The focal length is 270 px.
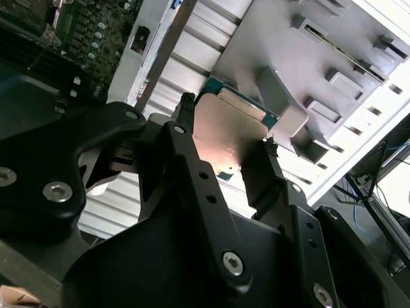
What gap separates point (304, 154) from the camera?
0.415 m

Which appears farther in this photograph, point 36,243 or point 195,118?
point 195,118

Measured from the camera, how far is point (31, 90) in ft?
1.141

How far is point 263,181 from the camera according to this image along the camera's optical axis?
0.134 metres

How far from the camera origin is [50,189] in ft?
0.207

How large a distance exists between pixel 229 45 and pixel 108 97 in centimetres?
19.8

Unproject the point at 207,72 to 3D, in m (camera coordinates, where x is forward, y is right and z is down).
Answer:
(0.380, 0.003, -0.116)

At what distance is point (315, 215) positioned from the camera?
11.0 centimetres

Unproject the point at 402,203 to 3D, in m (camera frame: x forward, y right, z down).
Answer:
(1.480, 1.102, 0.272)

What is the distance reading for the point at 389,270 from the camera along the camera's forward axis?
197.7 cm

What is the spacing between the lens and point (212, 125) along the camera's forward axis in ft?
0.472

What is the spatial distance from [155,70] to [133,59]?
6.27 inches

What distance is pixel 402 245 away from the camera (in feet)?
3.840

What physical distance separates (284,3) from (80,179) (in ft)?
1.137

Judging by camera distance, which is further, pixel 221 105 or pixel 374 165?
pixel 374 165

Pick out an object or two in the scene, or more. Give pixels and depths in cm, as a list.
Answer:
- cpu (231,134): 14.7 cm

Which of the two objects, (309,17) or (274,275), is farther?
(309,17)

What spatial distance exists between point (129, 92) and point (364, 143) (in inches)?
15.78
